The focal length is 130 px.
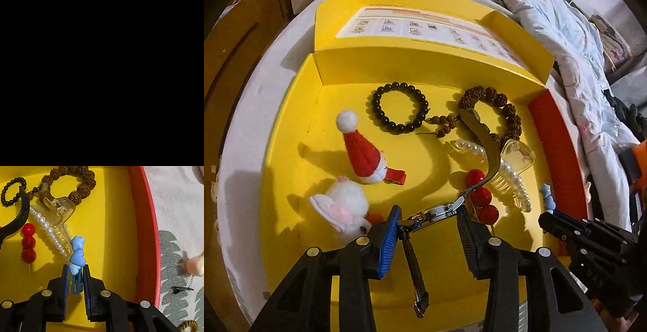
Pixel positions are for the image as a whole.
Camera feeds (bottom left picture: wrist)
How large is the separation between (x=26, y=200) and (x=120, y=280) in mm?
157

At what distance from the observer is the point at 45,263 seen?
6.23 inches

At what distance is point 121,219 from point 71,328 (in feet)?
0.508

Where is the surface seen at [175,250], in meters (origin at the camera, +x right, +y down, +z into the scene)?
(0.107, 0.004, 0.168)

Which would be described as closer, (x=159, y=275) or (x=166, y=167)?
(x=159, y=275)

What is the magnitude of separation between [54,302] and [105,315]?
0.104ft

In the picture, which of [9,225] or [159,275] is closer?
[159,275]

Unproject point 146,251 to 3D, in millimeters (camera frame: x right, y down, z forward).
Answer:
(48, 4, 134)

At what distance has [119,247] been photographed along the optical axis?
16.4 cm

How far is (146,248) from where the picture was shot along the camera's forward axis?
0.134 meters

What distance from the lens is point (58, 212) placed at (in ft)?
0.446

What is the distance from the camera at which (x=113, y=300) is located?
77mm

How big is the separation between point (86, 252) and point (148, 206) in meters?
0.091

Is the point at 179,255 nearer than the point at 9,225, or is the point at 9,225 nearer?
the point at 9,225

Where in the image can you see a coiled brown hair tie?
[190,329]

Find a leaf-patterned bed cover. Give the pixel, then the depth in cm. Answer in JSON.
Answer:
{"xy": [180, 252], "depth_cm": 16.7}

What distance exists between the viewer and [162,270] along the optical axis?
0.160 meters

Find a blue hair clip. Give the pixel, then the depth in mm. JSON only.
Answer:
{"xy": [76, 256], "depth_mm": 122}

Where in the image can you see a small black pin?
(182, 288)

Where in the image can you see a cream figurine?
(197, 265)

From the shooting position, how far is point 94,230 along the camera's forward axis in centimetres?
16.9

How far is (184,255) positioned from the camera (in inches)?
6.57
